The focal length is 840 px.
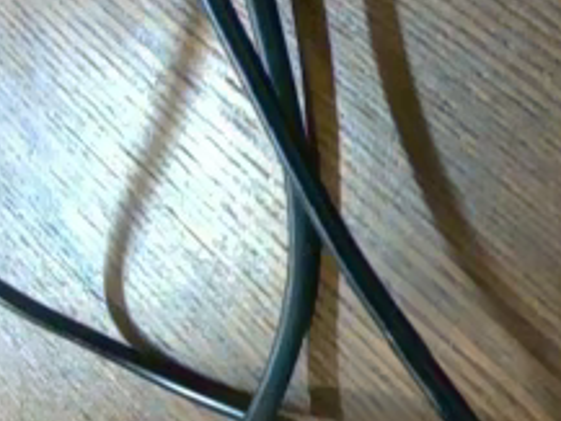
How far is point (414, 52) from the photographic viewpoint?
10.8 cm

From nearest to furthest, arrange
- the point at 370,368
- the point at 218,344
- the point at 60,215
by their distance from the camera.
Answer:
the point at 370,368 → the point at 218,344 → the point at 60,215

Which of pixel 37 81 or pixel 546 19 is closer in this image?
pixel 546 19

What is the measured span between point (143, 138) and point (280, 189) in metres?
0.03

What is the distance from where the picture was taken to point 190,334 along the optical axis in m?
0.14

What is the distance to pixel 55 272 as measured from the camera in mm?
166

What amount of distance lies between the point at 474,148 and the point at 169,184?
0.06 m

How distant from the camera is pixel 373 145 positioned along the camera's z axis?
0.375ft

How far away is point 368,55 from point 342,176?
0.02 m

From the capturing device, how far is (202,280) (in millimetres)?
140

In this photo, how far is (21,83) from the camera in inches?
6.52

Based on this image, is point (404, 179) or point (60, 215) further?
point (60, 215)

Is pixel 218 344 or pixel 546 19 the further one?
pixel 218 344

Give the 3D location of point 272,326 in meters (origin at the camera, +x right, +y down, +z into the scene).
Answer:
(-0.001, 0.018, 0.131)

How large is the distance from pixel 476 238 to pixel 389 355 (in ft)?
0.07

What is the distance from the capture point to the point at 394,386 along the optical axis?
0.381 feet

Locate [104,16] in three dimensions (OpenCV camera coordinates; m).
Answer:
(-0.028, -0.032, 0.148)

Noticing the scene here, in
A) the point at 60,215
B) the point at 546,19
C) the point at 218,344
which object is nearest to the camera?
the point at 546,19

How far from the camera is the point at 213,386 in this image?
5.54 inches

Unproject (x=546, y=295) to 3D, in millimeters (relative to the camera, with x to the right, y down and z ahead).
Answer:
(33, 11, 99)

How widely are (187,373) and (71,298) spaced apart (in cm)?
3.1

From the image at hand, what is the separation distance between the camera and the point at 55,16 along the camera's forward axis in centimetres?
15.7

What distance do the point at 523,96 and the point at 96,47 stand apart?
80 mm
